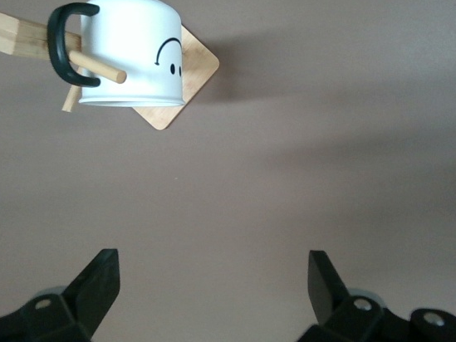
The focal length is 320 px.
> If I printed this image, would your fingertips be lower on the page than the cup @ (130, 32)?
Yes.
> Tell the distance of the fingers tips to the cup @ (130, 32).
The cup @ (130, 32) sits 193 mm from the gripper's fingertips.
